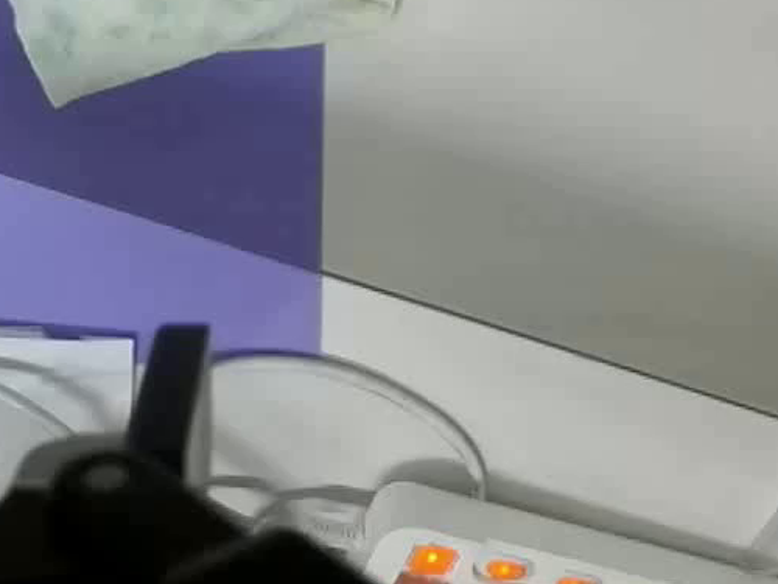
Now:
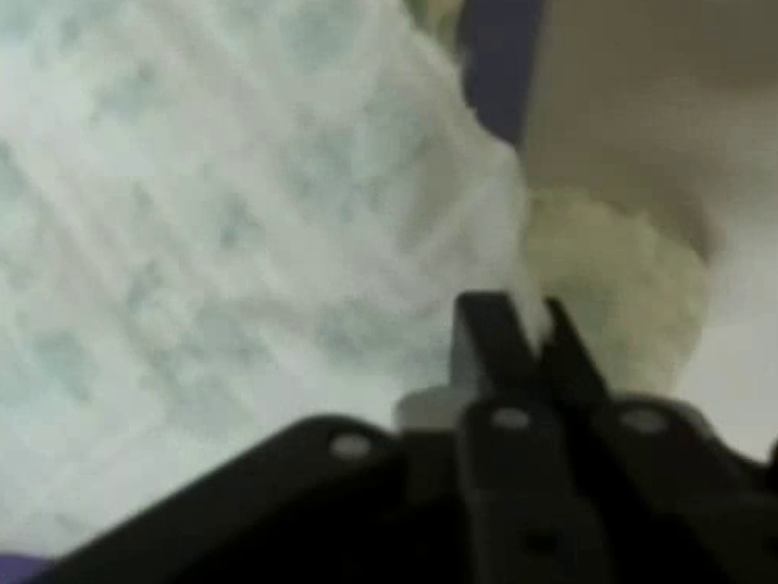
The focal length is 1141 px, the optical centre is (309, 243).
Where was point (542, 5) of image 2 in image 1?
out of view
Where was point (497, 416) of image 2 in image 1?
on the gripper
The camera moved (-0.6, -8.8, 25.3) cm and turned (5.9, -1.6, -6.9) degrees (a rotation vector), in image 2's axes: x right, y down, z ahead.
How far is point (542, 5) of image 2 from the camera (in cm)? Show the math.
Same point in image 1: out of view, so can't triangulate
Depth ≈ 22.3 cm
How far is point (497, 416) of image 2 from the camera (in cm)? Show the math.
Same point in image 1: it moves with the camera, so can't triangulate
Depth ≈ 12.8 cm
